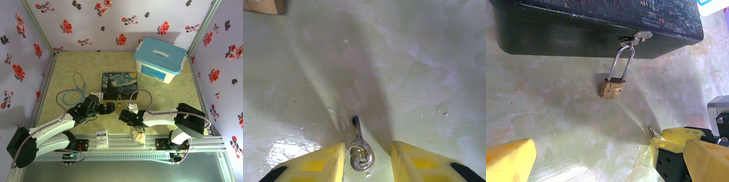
The distance between the lens and the padlock at (612, 88) is 19 centimeters.
